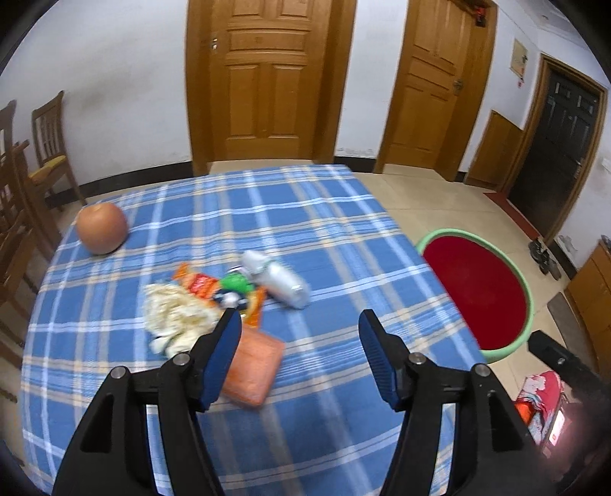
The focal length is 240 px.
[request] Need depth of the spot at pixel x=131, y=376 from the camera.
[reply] Estimated at 0.061 m.
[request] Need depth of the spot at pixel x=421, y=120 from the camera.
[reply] Estimated at 1.634 m.
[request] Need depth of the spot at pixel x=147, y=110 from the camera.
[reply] Estimated at 1.009 m.
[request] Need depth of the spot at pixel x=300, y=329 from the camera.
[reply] Estimated at 0.201 m.
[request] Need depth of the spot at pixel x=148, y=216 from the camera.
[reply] Estimated at 0.291 m.
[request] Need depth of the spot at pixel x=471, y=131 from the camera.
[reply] Estimated at 1.504 m.
